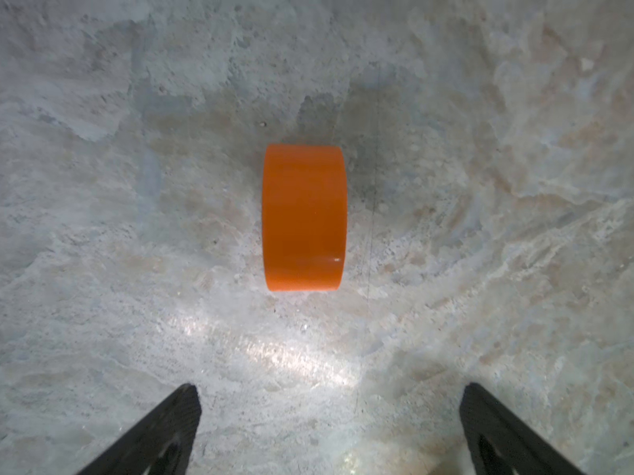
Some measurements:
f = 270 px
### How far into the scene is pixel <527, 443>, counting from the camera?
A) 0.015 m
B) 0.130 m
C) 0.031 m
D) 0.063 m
D

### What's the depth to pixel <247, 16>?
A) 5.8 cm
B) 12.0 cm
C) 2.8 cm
B

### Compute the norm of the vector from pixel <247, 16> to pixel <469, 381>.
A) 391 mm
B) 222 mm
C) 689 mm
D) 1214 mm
B

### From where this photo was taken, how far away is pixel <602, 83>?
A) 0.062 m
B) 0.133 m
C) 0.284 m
B

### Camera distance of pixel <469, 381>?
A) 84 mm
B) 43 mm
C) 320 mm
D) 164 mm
D

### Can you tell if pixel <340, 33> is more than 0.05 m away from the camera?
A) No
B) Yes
B

